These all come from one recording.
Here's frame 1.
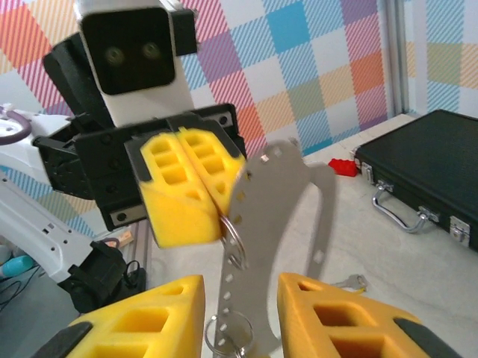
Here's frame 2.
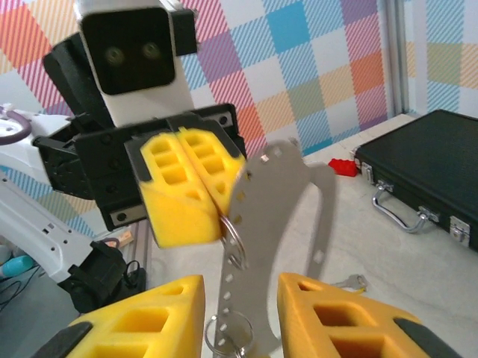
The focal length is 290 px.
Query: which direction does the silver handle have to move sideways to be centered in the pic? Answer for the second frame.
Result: left
